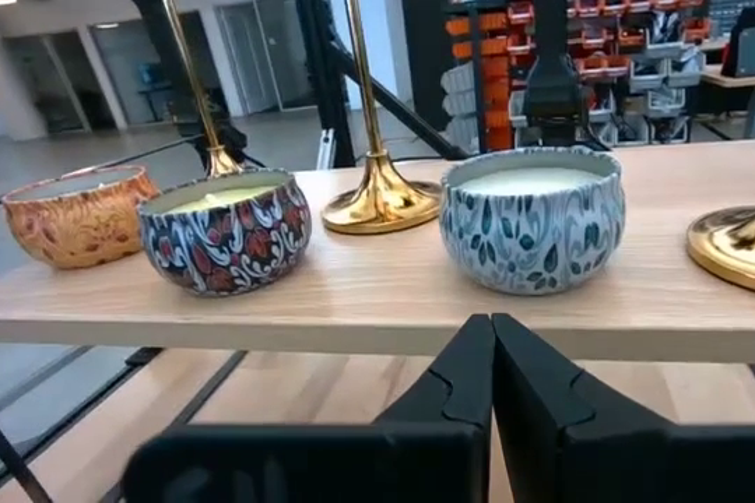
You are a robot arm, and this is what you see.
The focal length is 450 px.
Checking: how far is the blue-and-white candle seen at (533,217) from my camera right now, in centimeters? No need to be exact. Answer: about 13 centimeters
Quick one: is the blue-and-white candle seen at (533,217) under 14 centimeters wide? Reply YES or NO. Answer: YES
